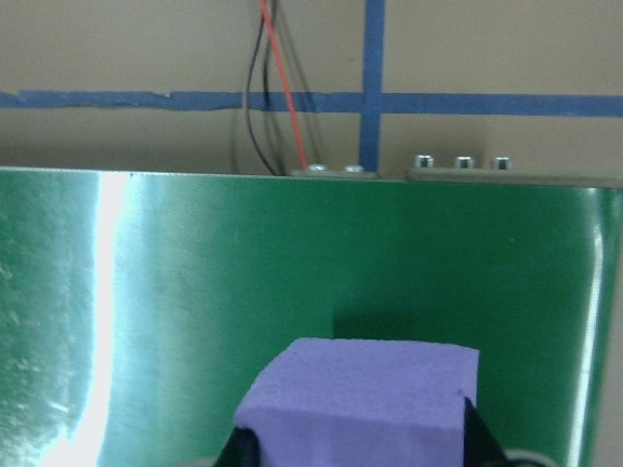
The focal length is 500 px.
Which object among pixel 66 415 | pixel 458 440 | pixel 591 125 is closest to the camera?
pixel 458 440

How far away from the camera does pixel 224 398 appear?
0.20m

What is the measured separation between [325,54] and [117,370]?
17.8 centimetres

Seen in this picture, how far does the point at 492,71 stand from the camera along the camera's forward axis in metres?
0.24

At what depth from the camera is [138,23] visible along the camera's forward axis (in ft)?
0.88

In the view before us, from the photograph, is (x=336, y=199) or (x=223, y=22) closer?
(x=336, y=199)

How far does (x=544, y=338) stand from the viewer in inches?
7.13

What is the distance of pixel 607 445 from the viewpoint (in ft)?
0.83

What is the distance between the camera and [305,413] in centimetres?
12.8

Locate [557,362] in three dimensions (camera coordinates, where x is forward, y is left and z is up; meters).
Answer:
(0.181, -0.090, -0.048)

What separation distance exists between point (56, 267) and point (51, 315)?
0.02 meters

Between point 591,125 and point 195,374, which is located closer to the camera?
point 195,374

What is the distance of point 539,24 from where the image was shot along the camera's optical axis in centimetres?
24.0

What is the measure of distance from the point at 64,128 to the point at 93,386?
0.485 ft

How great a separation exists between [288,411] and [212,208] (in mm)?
92

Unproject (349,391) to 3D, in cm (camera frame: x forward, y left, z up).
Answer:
(13.7, -1.1, -4.4)

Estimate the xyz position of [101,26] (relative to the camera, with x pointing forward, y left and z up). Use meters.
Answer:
(0.271, 0.113, 0.111)

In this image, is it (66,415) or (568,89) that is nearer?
(66,415)

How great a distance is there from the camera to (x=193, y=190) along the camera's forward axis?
19.5cm

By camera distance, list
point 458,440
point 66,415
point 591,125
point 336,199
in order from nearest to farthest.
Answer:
point 458,440
point 336,199
point 66,415
point 591,125

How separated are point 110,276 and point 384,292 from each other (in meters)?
0.11

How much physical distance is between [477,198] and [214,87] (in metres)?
0.15

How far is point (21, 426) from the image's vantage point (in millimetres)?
214
